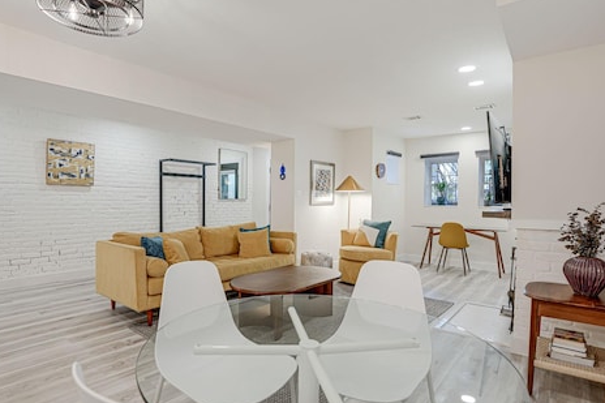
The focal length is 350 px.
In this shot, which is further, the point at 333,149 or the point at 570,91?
the point at 333,149

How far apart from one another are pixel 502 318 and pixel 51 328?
4.24 metres

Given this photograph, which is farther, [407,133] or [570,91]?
[407,133]

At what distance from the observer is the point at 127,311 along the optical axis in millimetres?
3439

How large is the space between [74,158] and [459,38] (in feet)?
15.7

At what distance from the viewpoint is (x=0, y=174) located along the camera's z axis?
3.99 meters

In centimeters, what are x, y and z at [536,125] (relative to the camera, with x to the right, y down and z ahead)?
(168, -55, 279)

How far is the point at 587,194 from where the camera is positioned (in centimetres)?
266

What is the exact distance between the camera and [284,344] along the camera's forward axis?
1.49 metres

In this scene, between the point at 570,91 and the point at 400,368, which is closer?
the point at 400,368

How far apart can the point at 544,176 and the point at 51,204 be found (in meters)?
5.41

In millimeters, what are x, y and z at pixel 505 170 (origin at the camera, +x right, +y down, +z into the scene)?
(1538, -238, 2922)

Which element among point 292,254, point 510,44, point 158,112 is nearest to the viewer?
point 510,44

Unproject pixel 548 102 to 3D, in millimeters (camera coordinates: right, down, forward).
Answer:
(1746, -711, 2775)

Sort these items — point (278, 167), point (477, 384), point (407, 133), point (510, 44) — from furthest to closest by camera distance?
point (407, 133)
point (278, 167)
point (510, 44)
point (477, 384)

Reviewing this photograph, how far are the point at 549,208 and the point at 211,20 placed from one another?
2780mm

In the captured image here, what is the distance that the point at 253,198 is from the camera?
24.3 feet

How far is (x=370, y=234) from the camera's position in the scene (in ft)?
20.0

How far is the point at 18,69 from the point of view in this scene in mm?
2483

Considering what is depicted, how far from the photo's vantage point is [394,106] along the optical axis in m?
4.91

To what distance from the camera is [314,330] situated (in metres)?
1.76

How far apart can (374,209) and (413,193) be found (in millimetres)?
1380

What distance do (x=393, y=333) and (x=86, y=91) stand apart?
303 centimetres
